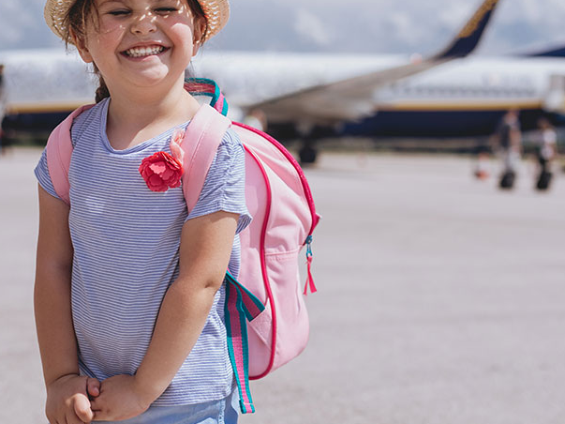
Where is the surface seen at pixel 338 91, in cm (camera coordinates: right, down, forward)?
(158, -338, 2203)

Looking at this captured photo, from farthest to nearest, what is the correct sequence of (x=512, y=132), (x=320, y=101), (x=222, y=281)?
1. (x=320, y=101)
2. (x=512, y=132)
3. (x=222, y=281)

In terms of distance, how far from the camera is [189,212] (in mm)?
1401

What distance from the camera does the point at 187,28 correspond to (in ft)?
4.87

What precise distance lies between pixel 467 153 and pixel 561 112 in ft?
94.6

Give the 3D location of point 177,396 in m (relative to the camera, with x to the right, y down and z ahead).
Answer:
(-0.19, 0.33, 1.45)

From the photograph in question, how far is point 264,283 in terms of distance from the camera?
1507 millimetres

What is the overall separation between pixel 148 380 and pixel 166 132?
0.44 meters

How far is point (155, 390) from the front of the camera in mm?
1403

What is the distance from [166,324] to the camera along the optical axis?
1.40 metres

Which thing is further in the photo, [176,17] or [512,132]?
[512,132]

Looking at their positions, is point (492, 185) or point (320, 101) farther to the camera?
point (320, 101)

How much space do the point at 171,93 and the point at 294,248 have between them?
38cm

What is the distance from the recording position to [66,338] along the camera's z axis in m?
1.51

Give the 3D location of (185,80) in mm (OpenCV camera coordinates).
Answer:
(-206, -282, 1695)

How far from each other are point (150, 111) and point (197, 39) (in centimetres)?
19

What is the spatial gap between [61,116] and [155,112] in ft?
80.7

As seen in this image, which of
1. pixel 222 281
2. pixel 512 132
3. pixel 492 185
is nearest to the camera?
pixel 222 281

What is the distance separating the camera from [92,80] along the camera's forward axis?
1.77 meters

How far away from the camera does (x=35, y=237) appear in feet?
24.4

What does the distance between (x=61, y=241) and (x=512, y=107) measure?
26.3 meters

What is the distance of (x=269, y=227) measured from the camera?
1.50m
